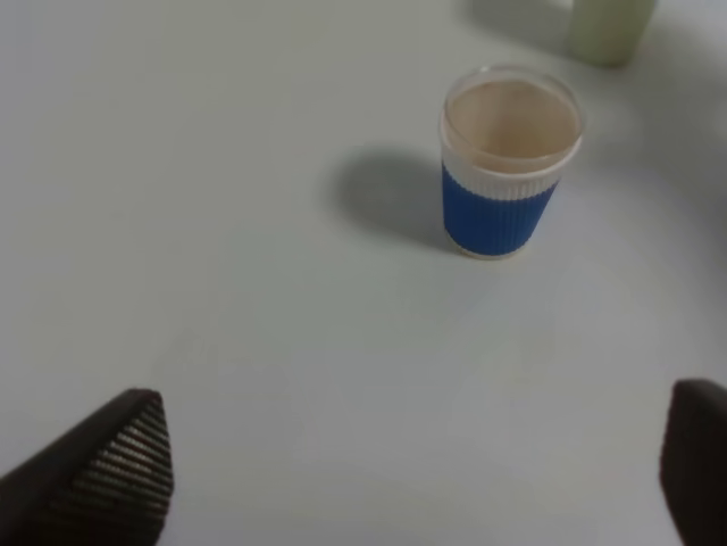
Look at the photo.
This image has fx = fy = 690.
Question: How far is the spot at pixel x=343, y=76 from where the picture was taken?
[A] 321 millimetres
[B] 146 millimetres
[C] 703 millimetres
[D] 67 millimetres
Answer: A

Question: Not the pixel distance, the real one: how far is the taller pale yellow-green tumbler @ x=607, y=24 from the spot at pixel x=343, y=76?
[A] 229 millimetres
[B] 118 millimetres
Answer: B

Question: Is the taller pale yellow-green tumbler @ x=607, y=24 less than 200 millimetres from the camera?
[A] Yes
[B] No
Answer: B

